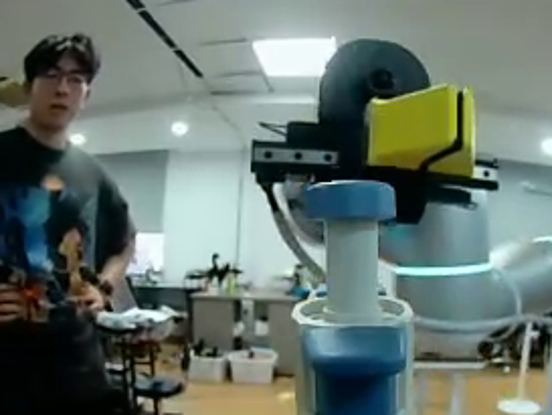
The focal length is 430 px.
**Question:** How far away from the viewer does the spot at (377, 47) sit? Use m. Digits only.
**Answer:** 0.244

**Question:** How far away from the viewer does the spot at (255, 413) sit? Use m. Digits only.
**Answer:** 2.846

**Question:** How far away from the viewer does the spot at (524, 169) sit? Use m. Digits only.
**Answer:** 5.115

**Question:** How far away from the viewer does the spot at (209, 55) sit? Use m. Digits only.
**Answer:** 3.144

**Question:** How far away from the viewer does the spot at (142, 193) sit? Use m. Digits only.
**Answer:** 5.805

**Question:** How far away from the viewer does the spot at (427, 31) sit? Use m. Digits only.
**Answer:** 2.527

